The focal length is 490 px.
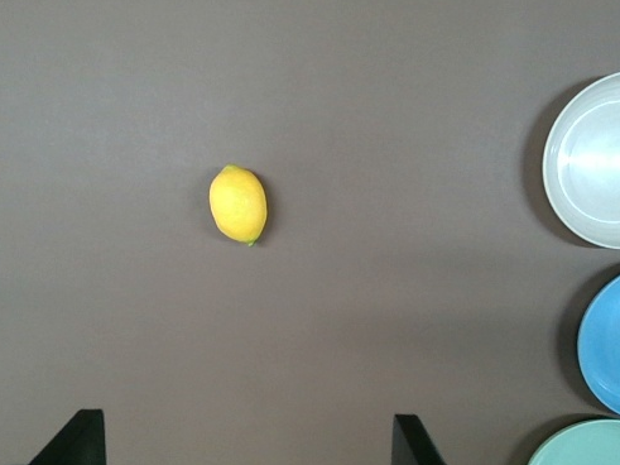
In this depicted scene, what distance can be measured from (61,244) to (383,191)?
0.399 m

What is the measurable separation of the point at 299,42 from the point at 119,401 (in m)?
0.495

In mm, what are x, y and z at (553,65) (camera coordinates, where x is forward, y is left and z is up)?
(581, -277, 190)

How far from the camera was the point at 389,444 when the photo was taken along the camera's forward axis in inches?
24.37

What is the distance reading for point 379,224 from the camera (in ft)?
1.947

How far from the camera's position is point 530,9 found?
22.62 inches

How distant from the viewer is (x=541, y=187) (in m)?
0.594

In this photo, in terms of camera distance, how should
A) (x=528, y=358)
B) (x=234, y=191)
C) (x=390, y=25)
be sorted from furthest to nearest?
(x=528, y=358), (x=390, y=25), (x=234, y=191)

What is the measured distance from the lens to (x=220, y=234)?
0.590 metres

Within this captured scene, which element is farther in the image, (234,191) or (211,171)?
(211,171)

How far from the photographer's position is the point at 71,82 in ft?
1.864

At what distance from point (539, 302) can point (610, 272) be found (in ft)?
0.296

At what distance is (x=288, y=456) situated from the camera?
61.8 cm

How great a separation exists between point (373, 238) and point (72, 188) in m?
0.369

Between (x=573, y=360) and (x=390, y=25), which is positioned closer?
(x=390, y=25)

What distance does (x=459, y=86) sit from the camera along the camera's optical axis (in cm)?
58.1

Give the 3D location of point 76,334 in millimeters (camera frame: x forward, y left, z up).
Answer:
(597, 296, -129)

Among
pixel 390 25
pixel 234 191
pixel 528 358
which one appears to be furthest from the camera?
pixel 528 358

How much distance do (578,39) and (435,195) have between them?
0.234m

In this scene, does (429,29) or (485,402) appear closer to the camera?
(429,29)

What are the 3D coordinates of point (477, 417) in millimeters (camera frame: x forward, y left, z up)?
(618, -211, -233)

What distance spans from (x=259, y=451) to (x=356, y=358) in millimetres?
176

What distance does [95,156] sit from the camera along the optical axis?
577 millimetres
